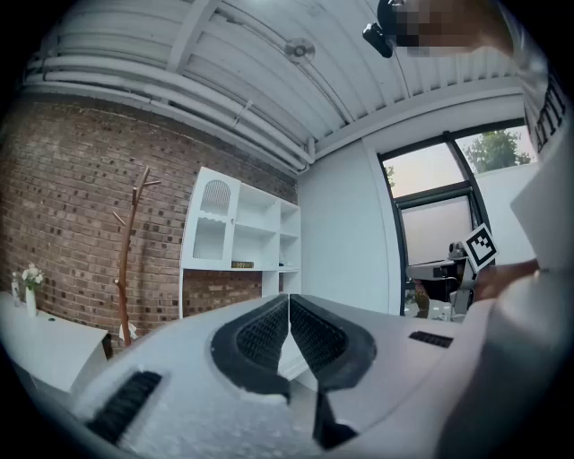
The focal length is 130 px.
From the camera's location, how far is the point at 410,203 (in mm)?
1110

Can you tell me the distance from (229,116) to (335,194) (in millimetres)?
1396

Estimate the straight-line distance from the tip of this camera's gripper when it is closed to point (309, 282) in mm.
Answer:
1530

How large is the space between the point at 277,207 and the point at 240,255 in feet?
1.789

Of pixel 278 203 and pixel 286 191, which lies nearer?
pixel 278 203

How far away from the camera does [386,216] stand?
107.9 centimetres

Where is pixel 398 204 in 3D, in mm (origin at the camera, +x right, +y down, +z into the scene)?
(1179, -257, 1189)

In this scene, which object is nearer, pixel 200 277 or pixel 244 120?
pixel 200 277

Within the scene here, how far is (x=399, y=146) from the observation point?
1.227 meters

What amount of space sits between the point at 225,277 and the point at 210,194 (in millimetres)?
701

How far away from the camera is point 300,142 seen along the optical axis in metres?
1.738

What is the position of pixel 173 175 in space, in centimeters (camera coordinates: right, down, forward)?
(-93.6, -44.3, 87.4)

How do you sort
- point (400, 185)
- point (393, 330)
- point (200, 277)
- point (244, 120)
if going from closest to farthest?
1. point (393, 330)
2. point (200, 277)
3. point (244, 120)
4. point (400, 185)

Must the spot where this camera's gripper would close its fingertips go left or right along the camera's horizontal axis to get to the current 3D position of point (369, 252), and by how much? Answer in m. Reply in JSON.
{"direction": "right", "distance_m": 0.746}

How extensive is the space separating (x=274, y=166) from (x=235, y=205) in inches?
44.11

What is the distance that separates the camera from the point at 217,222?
811 mm

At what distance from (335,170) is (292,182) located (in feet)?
2.193

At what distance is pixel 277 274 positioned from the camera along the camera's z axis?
3.572 feet

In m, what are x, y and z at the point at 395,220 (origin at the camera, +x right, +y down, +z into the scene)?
(1.067, -0.089, 1.136)

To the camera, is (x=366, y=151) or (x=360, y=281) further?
(x=366, y=151)

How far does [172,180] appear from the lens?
869 mm

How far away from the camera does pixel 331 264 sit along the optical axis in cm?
137.5

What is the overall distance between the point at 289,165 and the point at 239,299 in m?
1.667

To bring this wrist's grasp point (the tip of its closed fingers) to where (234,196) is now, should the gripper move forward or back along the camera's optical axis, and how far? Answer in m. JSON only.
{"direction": "forward", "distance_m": 0.804}

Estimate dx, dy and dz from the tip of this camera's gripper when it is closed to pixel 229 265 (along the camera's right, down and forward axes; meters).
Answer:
(-0.378, 0.181, 0.695)

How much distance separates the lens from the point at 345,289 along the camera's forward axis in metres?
1.203

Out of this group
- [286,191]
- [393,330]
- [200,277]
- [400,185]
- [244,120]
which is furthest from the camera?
[286,191]
